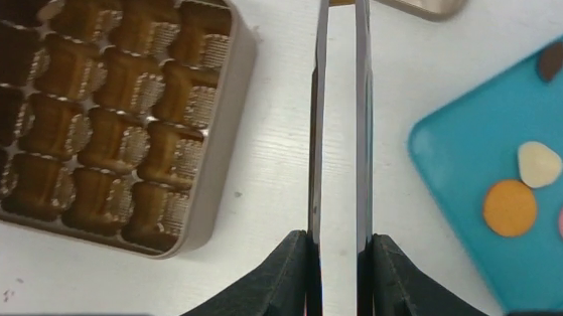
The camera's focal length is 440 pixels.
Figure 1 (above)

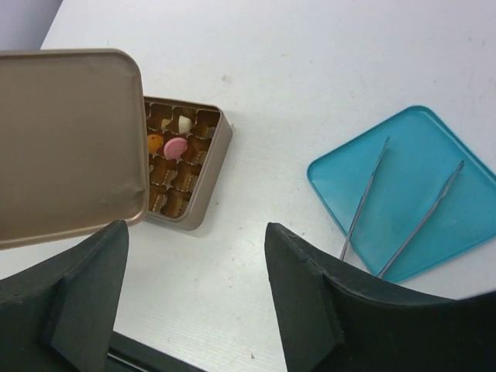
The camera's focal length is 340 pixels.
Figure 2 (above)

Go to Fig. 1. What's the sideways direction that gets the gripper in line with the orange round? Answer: right
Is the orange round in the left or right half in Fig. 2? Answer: left
